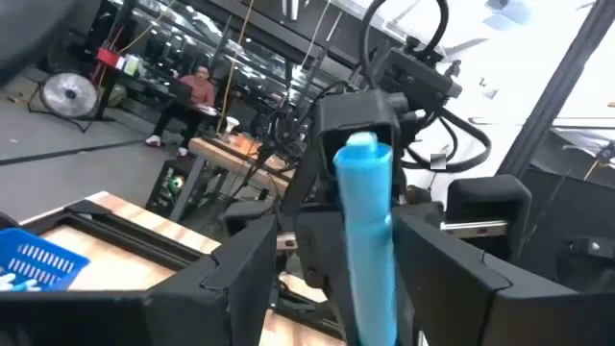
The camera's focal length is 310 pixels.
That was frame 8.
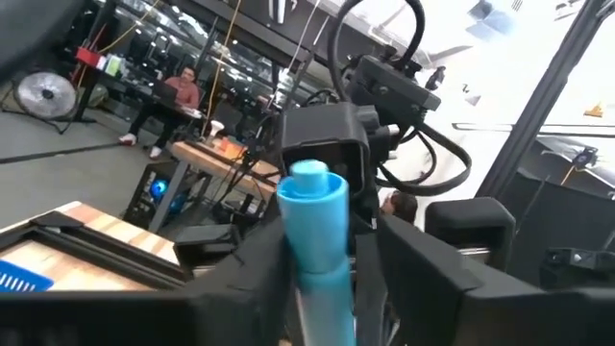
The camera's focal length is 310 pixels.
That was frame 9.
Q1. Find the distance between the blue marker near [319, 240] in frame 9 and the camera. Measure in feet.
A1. 0.3 ft.

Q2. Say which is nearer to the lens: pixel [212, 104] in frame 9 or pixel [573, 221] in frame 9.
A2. Pixel [573, 221] in frame 9.

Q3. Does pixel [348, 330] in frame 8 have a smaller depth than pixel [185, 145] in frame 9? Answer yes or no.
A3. Yes.

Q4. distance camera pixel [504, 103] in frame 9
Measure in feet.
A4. 11.3 ft.

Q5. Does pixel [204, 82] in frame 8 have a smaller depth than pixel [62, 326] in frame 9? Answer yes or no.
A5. No.

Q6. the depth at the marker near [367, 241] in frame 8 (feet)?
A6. 0.3 ft.

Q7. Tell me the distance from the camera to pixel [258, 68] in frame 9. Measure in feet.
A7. 14.0 ft.

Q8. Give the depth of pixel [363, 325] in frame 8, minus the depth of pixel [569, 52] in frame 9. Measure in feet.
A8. -1.4 ft.

